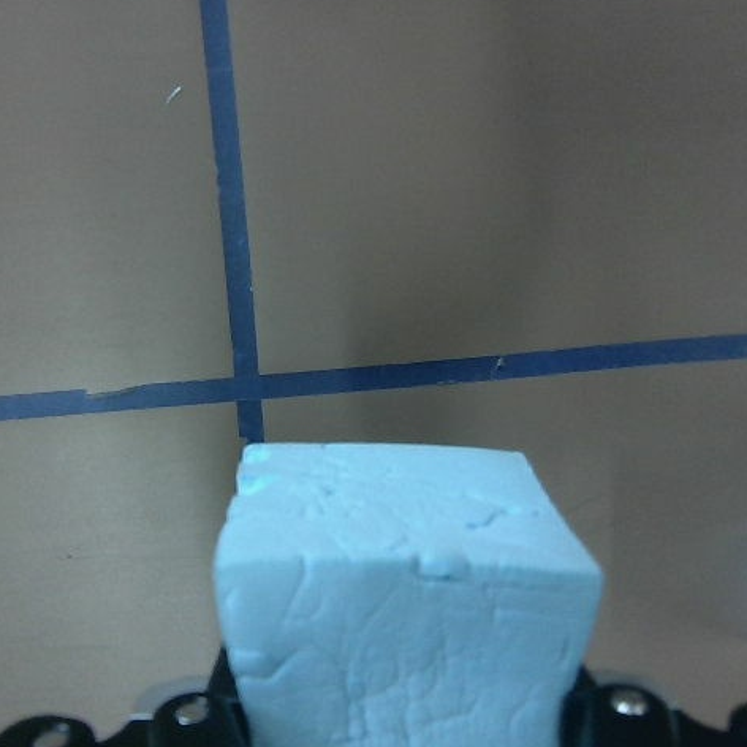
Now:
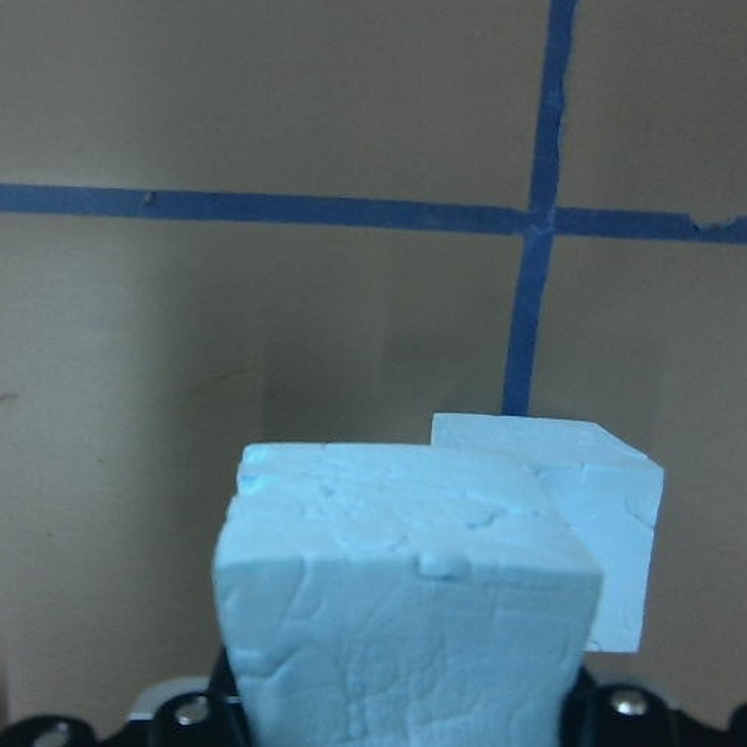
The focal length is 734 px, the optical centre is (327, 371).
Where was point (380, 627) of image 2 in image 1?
moved
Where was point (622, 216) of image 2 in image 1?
out of view
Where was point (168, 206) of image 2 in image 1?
[516, 366]
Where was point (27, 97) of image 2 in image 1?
[388, 289]
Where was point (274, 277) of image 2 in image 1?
[613, 415]
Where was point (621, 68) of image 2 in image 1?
out of view
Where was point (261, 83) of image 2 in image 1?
[592, 250]
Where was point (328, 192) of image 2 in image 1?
[656, 335]
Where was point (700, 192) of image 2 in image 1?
out of view
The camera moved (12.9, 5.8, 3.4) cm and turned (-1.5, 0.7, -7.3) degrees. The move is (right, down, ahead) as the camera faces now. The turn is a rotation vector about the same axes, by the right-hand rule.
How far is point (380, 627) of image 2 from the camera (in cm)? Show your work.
In image 1: it moved, so can't triangulate
Depth: about 11.6 cm
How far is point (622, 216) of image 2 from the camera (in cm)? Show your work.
In image 1: out of view, so can't triangulate
Depth: about 26.3 cm
